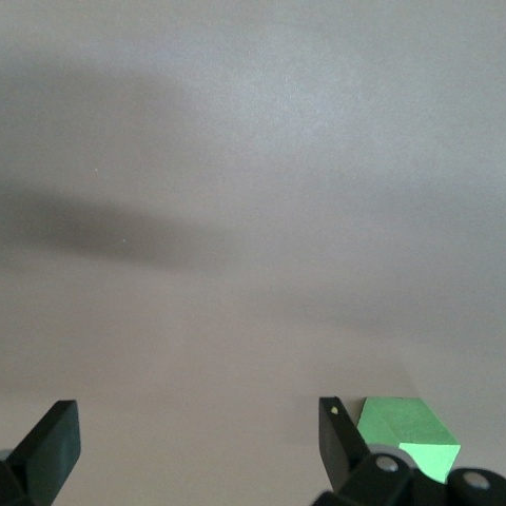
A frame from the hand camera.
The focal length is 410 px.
the green cube left-right relation to gripper = right
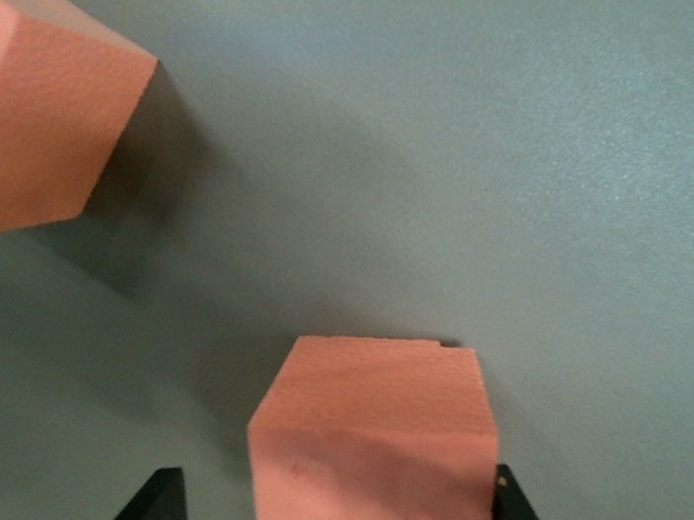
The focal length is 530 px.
the pink block at (38,85) left-right relation to gripper = left
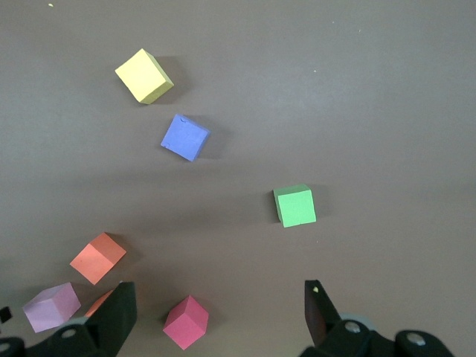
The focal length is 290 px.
the pink block at (187,320) left-right relation to gripper = left
